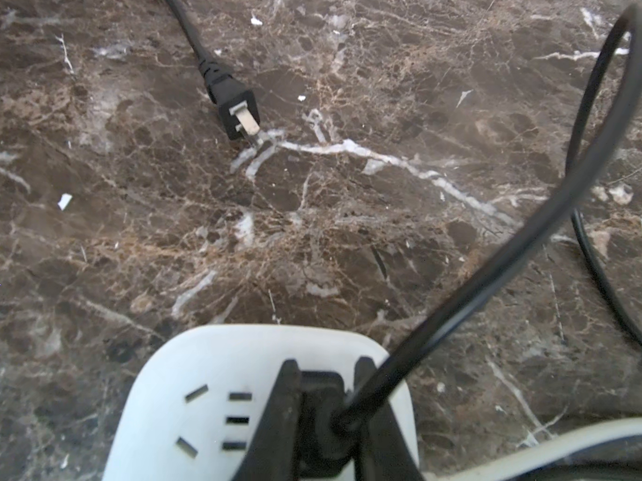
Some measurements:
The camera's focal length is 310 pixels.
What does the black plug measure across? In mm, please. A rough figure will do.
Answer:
Something like 17 mm.
